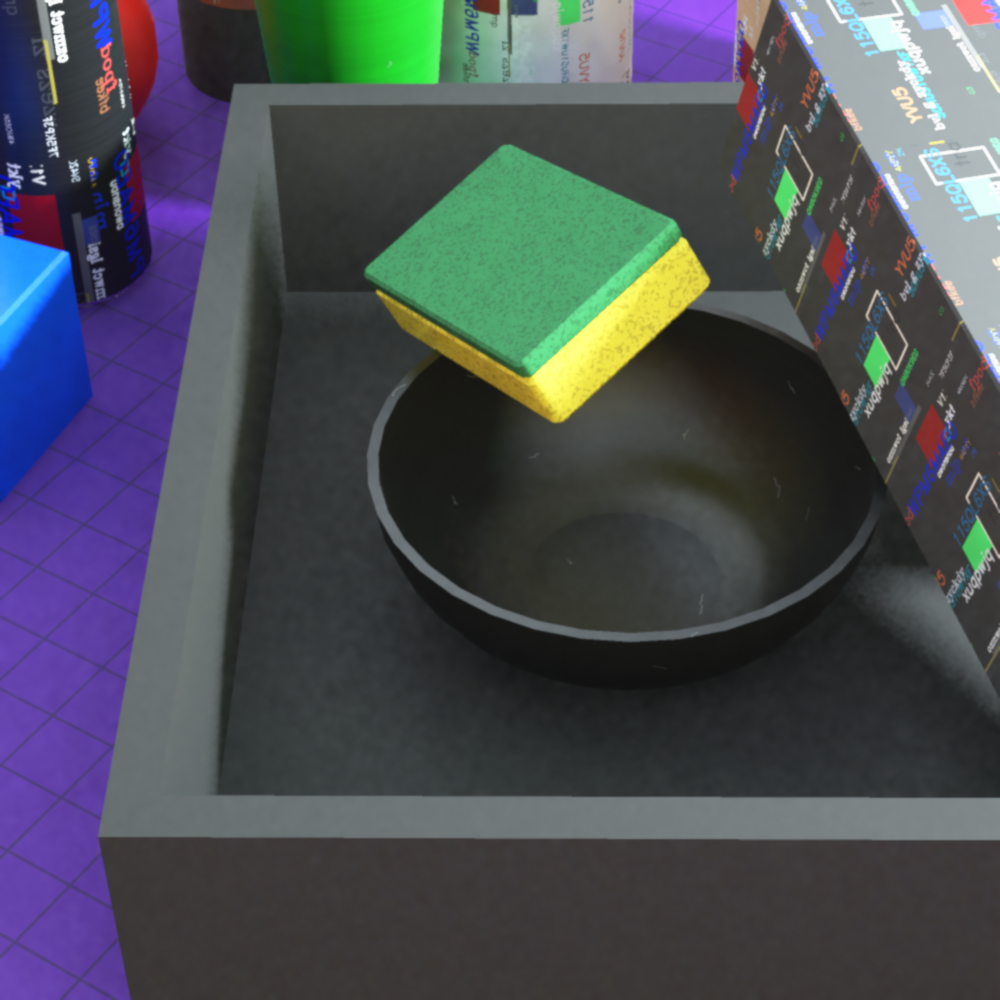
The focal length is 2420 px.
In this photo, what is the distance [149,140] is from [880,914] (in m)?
0.44

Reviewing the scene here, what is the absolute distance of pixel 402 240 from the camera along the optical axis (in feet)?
2.28

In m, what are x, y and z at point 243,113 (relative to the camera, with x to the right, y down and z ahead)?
(-0.078, -0.118, 0.740)

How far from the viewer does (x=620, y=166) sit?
0.76m

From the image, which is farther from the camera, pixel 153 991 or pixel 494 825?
pixel 153 991

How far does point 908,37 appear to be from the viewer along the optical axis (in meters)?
0.64

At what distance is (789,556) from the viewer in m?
0.68

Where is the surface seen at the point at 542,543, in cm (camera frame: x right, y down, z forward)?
(1.2, 1.2, 69.6)

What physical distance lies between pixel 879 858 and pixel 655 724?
0.415 feet

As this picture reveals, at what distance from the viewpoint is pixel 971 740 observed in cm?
64.3

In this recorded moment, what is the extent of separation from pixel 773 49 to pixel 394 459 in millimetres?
152

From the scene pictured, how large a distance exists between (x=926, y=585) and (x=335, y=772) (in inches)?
6.98

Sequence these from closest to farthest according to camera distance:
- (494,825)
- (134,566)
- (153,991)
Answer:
1. (494,825)
2. (153,991)
3. (134,566)

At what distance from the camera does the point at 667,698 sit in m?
0.66

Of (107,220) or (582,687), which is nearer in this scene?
(582,687)

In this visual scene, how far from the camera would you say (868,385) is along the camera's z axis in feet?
2.08

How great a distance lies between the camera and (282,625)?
679 mm
